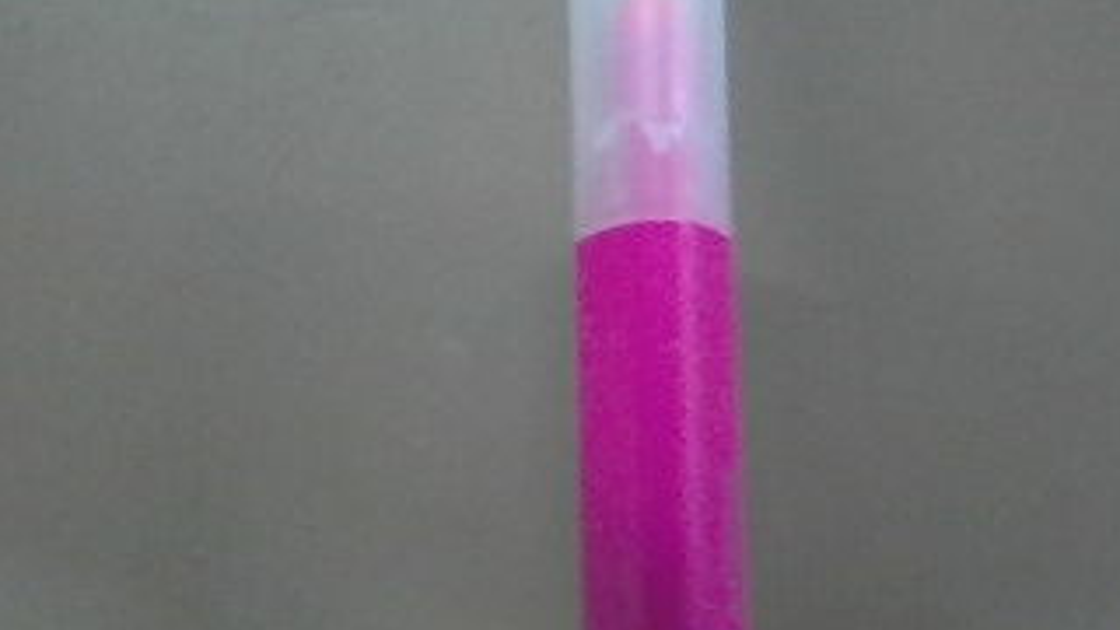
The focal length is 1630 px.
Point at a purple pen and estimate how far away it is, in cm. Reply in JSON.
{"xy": [659, 330], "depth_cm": 15.2}
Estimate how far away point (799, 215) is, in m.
0.204
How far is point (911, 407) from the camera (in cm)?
20.3
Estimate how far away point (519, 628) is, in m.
0.199
